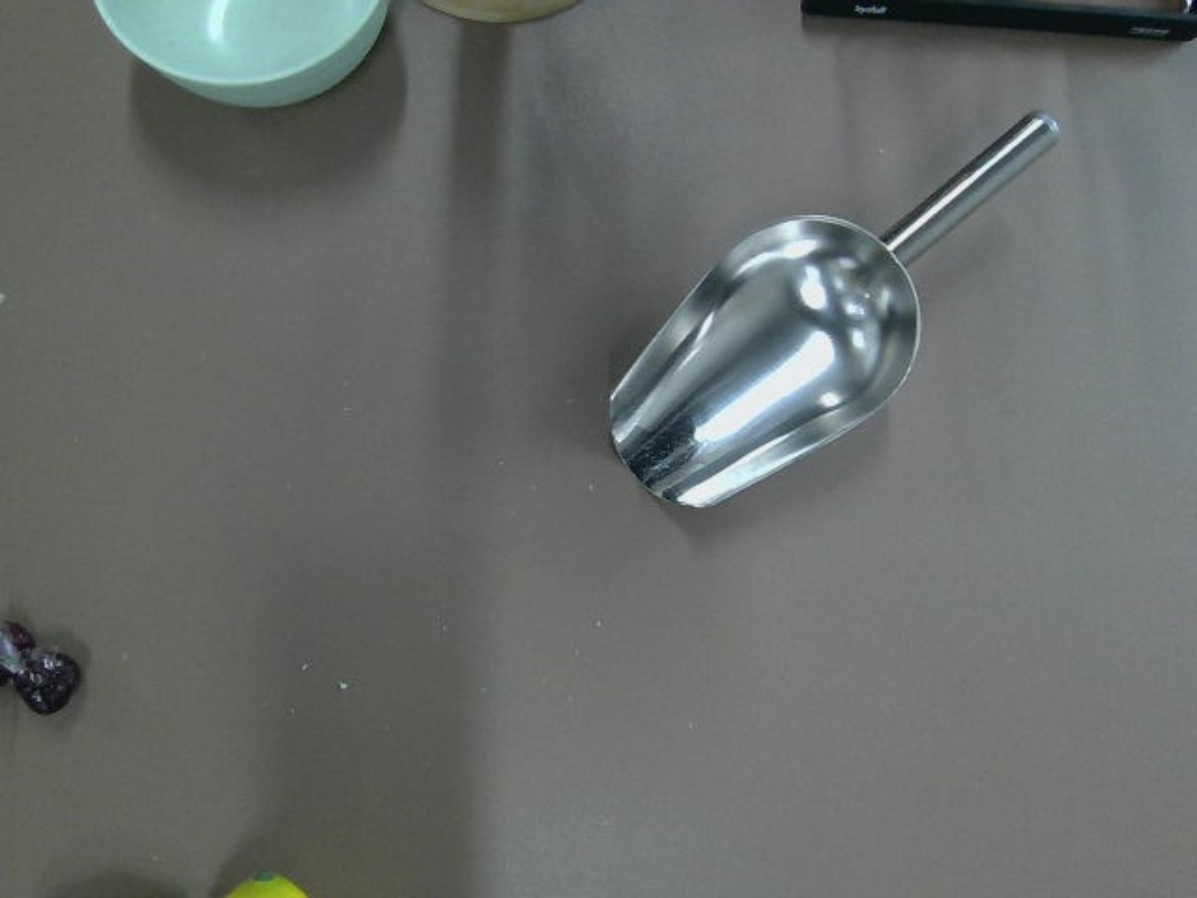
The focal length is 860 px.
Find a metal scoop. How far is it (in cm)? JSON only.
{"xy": [792, 341], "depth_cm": 39.7}
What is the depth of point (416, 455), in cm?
40.6
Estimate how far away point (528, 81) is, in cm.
43.8
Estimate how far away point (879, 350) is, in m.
0.392
